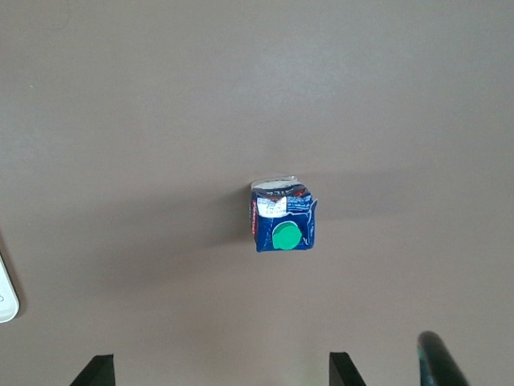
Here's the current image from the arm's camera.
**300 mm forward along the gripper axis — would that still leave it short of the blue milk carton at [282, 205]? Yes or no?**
No

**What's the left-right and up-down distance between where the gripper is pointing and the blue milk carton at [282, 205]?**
Right by 54 mm; up by 54 mm

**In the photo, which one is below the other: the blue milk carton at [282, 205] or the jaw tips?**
The jaw tips

